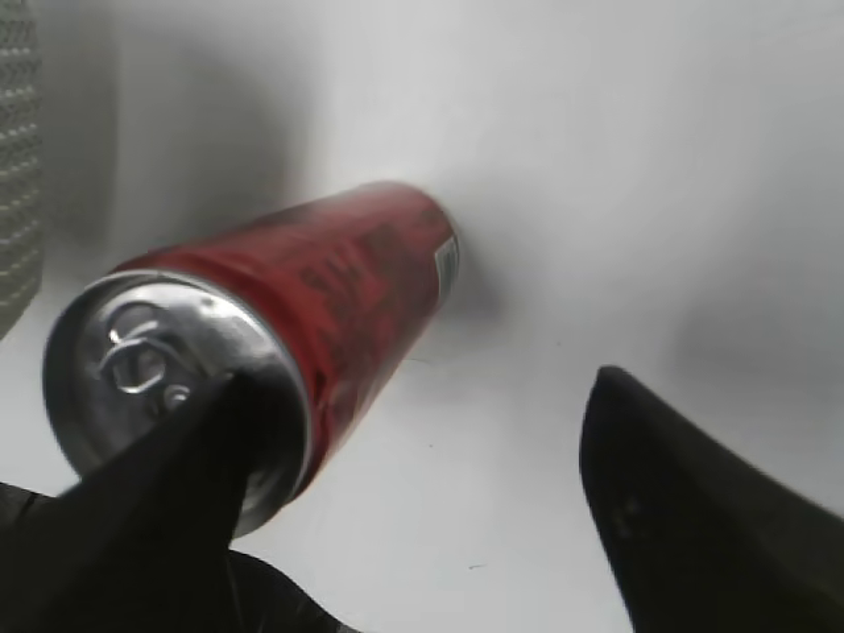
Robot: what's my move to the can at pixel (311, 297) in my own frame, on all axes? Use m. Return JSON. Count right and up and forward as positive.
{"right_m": -0.020, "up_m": 0.021, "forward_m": 0.014}
